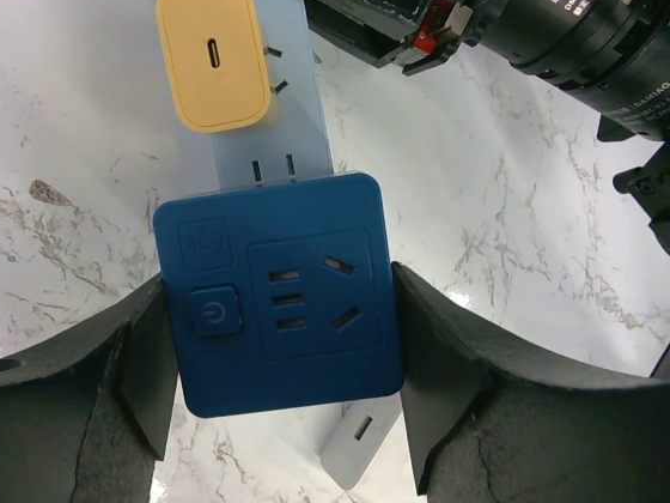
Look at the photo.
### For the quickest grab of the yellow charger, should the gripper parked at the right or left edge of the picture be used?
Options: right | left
left

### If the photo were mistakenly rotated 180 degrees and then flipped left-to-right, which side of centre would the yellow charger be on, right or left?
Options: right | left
left

